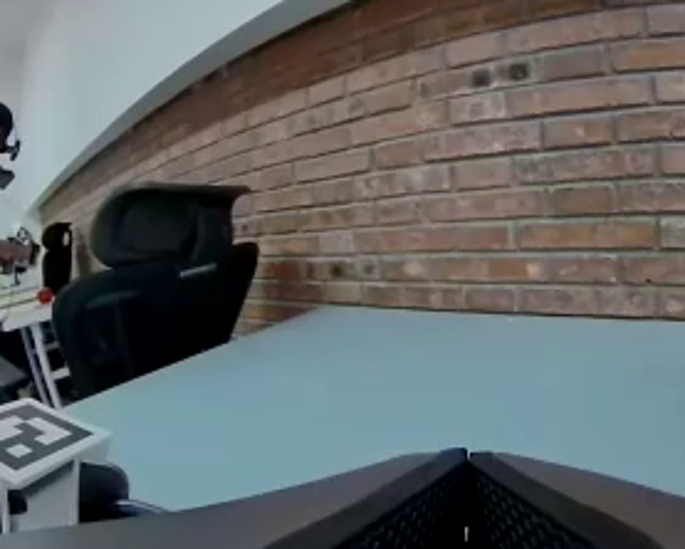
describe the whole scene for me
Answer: a pale blue tabletop stretches out in front of a dark gripper, with a red-brown brick wall behind it. a black office chair with a headrest stands at the left side of the table, and a black and white square marker sits at the lower left. further back on the left there's another dark chair and some equipment by a white table.
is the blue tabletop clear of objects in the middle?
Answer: yes, it's empty there
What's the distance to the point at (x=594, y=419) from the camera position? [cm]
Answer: 28.9
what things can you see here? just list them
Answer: office chairs, a table, a wall, a black and white marker, gripper fingers
